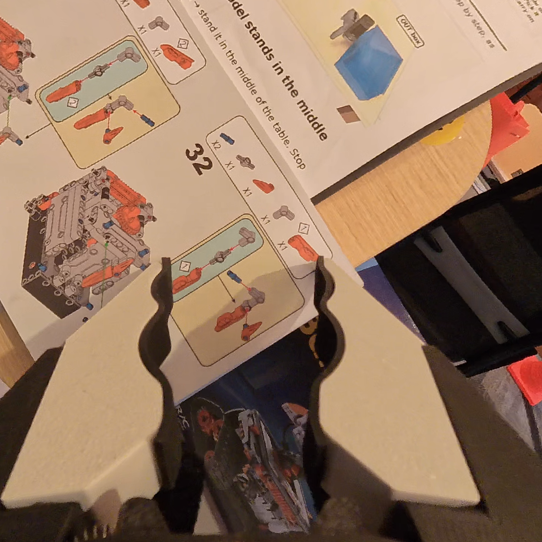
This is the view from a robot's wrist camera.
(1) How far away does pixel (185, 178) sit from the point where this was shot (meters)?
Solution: ~0.159 meters.
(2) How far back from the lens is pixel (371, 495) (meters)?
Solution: ~0.064 meters.
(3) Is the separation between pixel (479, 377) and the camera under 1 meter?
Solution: No.
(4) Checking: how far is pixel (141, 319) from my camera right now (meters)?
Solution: ~0.096 meters.
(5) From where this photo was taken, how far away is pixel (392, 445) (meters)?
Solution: ~0.069 meters.
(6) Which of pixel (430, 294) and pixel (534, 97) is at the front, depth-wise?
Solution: Pixel (430, 294).
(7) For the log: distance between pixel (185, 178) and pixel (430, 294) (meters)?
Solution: ~1.163 meters.
